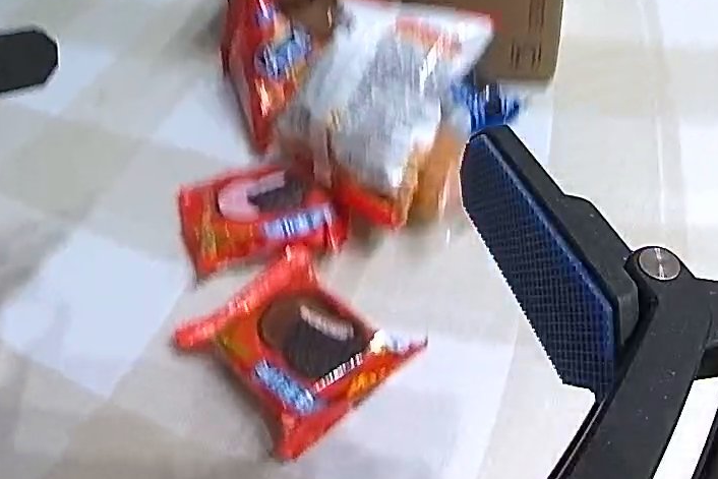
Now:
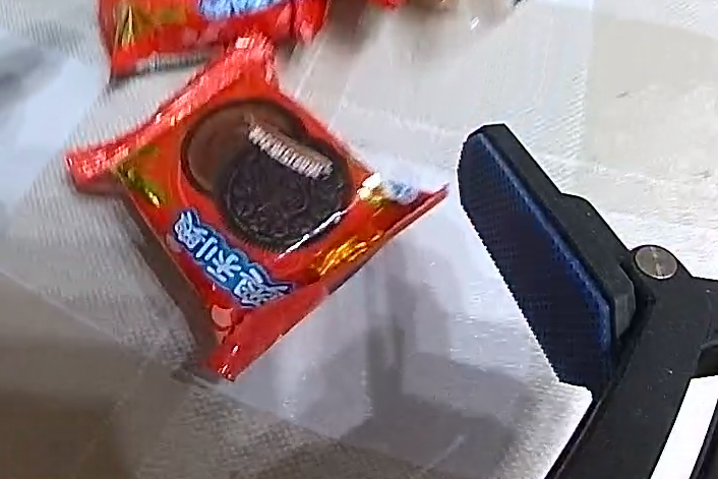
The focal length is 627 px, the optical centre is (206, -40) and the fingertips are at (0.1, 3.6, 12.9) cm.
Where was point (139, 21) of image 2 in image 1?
[218, 238]
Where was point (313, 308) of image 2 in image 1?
[344, 416]
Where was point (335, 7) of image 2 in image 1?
[353, 229]
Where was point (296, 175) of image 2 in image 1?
[331, 337]
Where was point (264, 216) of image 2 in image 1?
[312, 361]
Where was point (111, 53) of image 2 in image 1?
[195, 259]
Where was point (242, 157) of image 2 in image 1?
[297, 327]
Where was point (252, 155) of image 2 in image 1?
[303, 325]
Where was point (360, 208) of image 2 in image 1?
[372, 355]
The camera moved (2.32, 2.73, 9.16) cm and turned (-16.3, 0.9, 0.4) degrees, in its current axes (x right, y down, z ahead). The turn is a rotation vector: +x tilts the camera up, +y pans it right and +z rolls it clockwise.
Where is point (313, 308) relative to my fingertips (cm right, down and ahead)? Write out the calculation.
In image 1: (344, 416)
Lens distortion: too large to triangulate
Depth by eye ≈ 12.5 cm
Right of the camera ≈ 2.4 cm
Down from the camera ≈ 7.9 cm
Offset = (right, down, depth) - fingertips = (2.4, 7.9, 12.5) - (0.1, 3.6, 12.9) = (2.3, 4.3, -0.4) cm
Between the fingers? no
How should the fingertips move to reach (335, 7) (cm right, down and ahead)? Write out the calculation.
In image 1: (353, 229)
Lens distortion: too large to triangulate
Depth by eye ≈ 21.0 cm
Right of the camera = (x - centre x) · depth / focal length = (335 - 206) · 21.0 / 627 = 4.3 cm
Down from the camera = (y - centre y) · depth / focal length = (7 - (-40)) · 21.0 / 627 = 1.6 cm
Offset = (right, down, depth) - fingertips = (4.3, 1.6, 21.0) - (0.1, 3.6, 12.9) = (4.2, -2.0, 8.1) cm
Between the fingers? no
